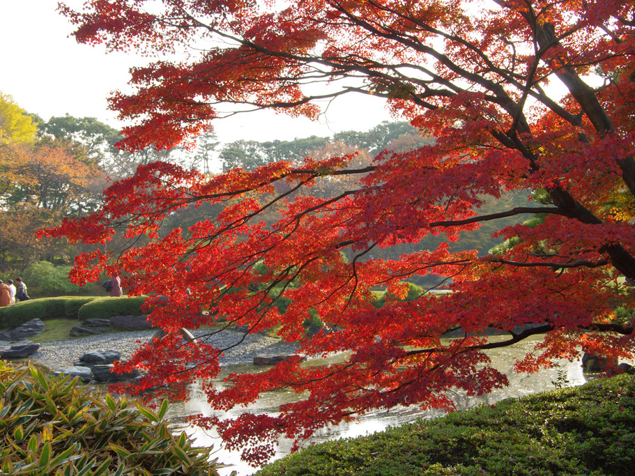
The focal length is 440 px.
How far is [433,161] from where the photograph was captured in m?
4.21

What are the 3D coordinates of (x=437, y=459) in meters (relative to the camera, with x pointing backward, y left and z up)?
(-4.15, -1.13, -2.09)

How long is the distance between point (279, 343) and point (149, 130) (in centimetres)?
988

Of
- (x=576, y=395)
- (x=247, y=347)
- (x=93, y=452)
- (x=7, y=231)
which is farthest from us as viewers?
(x=7, y=231)

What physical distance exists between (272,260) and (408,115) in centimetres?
275

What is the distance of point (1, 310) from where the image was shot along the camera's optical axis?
1448cm

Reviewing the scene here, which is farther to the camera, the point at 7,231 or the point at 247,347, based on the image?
the point at 7,231

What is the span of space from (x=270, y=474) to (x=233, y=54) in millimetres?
4346

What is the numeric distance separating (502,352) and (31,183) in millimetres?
23633

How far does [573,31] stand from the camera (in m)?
4.44

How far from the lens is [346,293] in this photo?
5.02 meters

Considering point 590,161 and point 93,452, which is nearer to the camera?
point 93,452

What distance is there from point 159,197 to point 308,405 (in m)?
2.55

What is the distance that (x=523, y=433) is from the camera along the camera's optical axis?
454 centimetres

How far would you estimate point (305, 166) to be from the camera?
16.5 feet

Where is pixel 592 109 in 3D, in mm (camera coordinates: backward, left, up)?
(-4978, -3085, 1438)

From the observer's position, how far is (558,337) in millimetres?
4595

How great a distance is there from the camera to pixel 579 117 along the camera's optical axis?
5.15m

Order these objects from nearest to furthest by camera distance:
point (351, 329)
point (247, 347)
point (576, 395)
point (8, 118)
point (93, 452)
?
point (93, 452)
point (351, 329)
point (576, 395)
point (247, 347)
point (8, 118)

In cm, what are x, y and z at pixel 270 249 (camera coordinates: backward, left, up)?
(-471, 51, -12)

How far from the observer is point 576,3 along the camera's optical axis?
5.14 meters

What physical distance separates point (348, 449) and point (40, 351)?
1073cm

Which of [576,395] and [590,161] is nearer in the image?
[590,161]
